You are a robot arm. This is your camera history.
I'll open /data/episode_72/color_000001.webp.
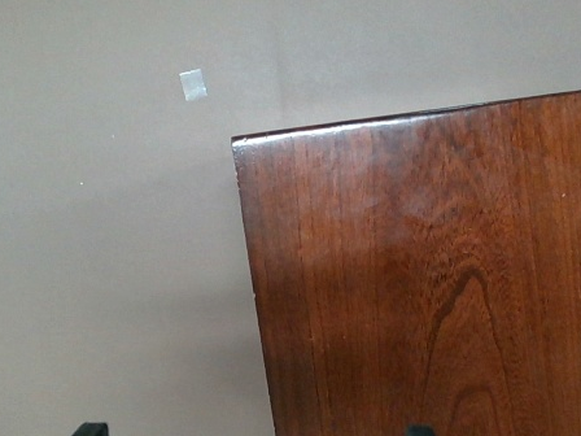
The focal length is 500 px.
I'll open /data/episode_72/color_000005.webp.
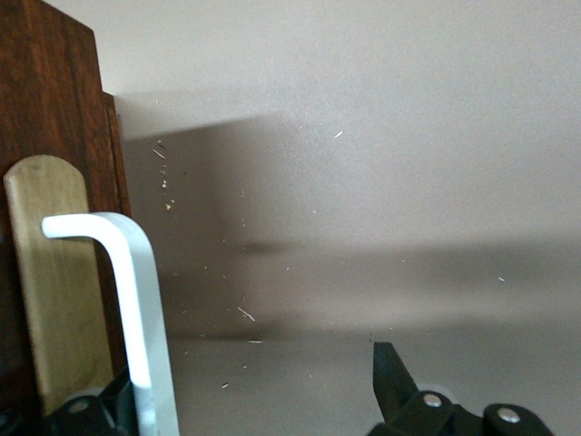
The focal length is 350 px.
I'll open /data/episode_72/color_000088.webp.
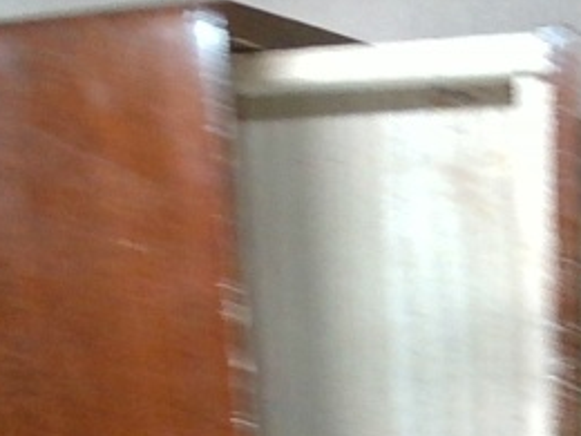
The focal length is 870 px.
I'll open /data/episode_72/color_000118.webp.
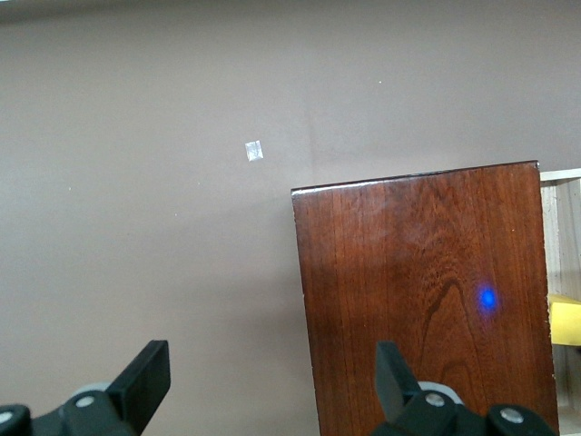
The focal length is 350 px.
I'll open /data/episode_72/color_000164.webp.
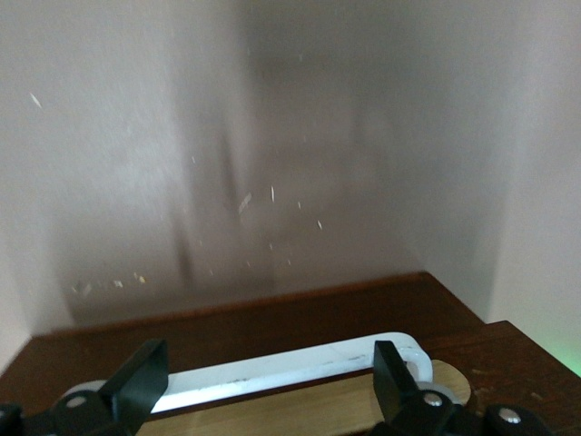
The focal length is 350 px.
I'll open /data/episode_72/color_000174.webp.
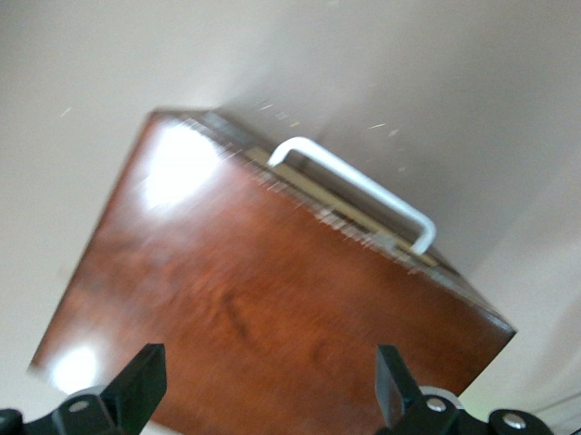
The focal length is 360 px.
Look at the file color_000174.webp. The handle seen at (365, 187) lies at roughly 0.314 m from the camera.
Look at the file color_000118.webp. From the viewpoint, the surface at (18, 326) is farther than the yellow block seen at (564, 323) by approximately 0.188 m.
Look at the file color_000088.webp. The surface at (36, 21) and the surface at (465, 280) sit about 0.154 m from each other.
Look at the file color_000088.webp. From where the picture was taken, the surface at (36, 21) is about 0.273 m away.
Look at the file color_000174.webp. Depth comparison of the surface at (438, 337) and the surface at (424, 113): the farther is the surface at (424, 113).
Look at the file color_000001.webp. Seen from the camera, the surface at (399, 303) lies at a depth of 0.358 m.
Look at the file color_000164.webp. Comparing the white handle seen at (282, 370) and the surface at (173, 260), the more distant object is the surface at (173, 260).
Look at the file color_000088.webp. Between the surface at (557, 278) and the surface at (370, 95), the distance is 0.084 m.
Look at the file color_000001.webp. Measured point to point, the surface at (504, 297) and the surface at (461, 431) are 0.107 m apart.
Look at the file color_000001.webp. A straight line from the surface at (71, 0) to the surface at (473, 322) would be 0.510 m long.
